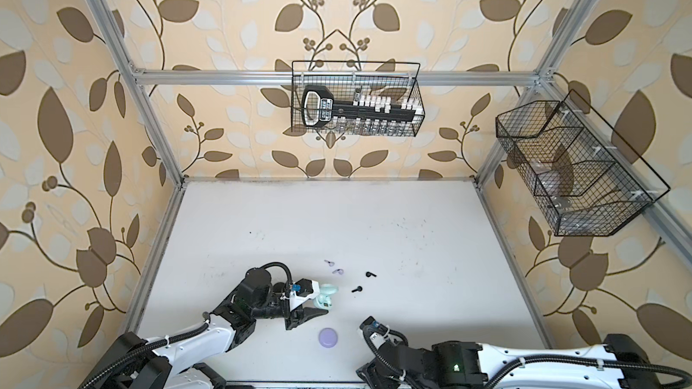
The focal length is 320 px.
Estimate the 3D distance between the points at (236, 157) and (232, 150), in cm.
3.4
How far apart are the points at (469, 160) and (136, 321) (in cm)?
123.8
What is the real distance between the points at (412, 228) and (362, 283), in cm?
27.8
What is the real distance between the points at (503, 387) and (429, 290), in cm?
45.1
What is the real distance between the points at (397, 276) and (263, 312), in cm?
45.6
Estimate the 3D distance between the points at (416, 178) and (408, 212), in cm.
19.3
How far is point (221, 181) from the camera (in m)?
1.224
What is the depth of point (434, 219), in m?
1.109
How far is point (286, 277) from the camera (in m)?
0.691
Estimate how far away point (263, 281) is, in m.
0.661
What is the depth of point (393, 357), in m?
0.556
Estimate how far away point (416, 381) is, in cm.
55.0
